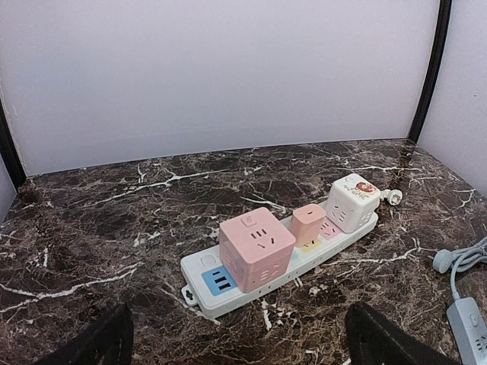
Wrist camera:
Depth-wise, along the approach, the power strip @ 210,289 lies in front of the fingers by 13.4 cm.
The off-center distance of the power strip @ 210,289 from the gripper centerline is 3.2 cm left.
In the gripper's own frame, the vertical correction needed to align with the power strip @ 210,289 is 12.5 cm down.
